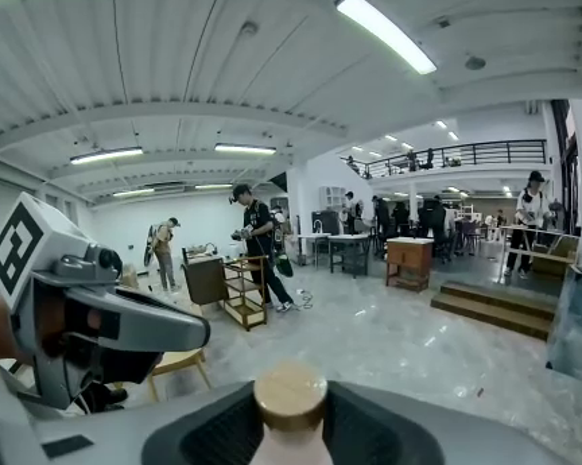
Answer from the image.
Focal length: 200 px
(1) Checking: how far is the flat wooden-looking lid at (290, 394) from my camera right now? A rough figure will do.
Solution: I'd estimate 3 in.
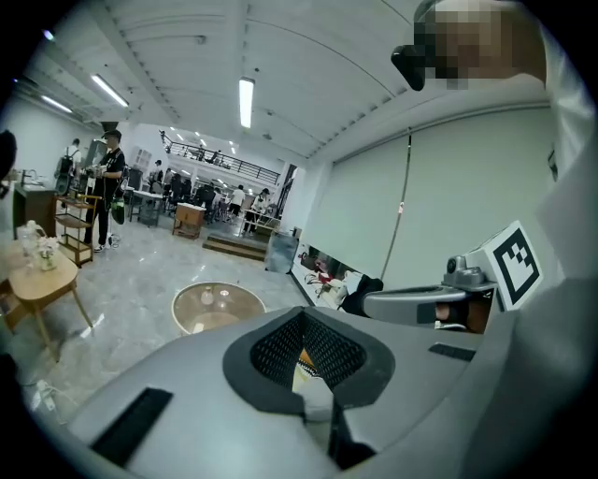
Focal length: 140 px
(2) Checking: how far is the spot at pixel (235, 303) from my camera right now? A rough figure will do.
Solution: I'd estimate 40 in.
